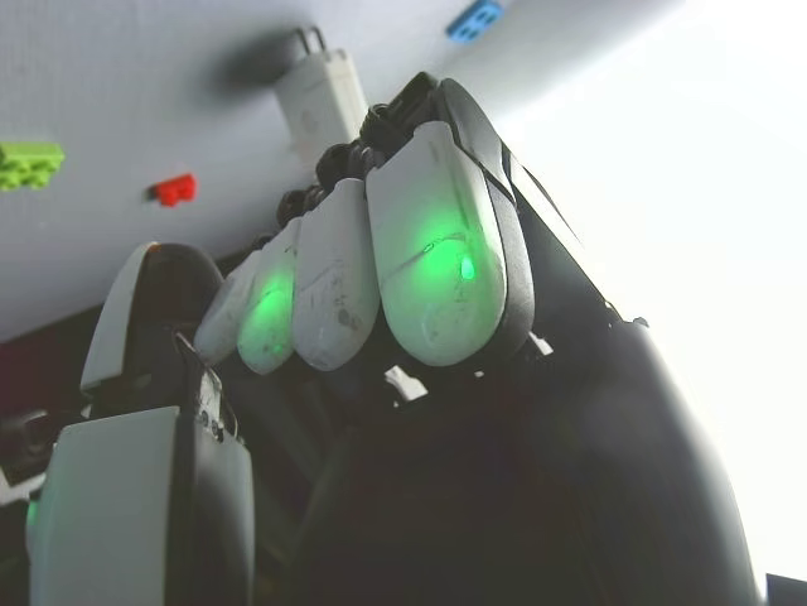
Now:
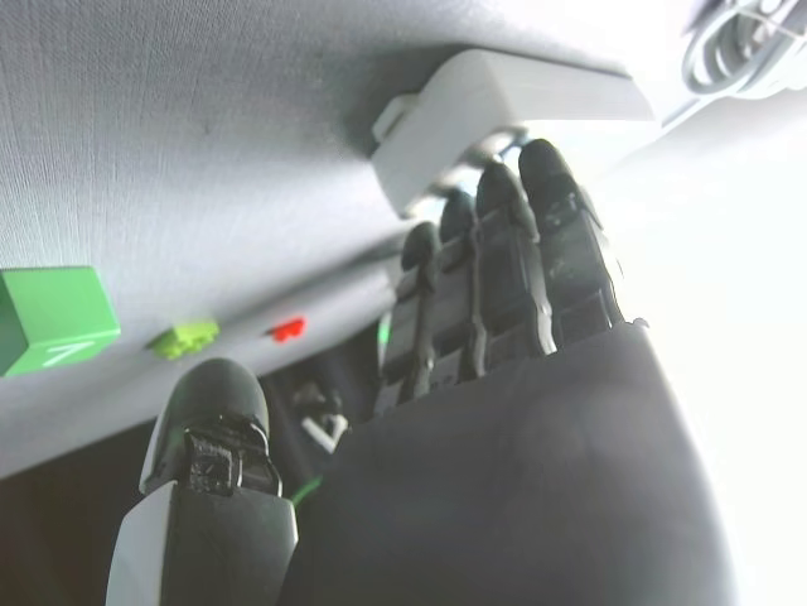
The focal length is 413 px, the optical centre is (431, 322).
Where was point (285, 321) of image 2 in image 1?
[171, 177]
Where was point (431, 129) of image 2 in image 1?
out of view
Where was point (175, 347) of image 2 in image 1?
[11, 173]
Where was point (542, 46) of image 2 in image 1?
out of view
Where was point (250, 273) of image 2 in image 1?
[77, 51]
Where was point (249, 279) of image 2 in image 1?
[80, 65]
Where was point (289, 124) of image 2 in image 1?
out of view
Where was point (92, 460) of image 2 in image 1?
out of view
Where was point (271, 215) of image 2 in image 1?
out of view
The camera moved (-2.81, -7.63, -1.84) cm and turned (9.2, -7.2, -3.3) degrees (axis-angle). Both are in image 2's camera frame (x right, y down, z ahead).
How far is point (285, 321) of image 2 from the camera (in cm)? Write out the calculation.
In image 1: (171, 177)
Lens distortion: small
Without the rotation = (171, 177) rotated by (-9.2, 7.2, 3.3) degrees = (253, 243)
Parallax in y = 243 - 321 = -78 px
Pixels from centre = 243 - 322 = -79 px
Depth = (focal length × move down - pixels from centre × move ahead) / parallax = (413 × (-7.63) - (-79) × (-1.84)) / (-78) = (-3151.19 - 145.36) / (-78) = -3296.55 / (-78) = 42.3 cm
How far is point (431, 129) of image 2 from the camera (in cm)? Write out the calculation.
In image 1: out of view, so can't triangulate
Depth ≈ 15.7 cm
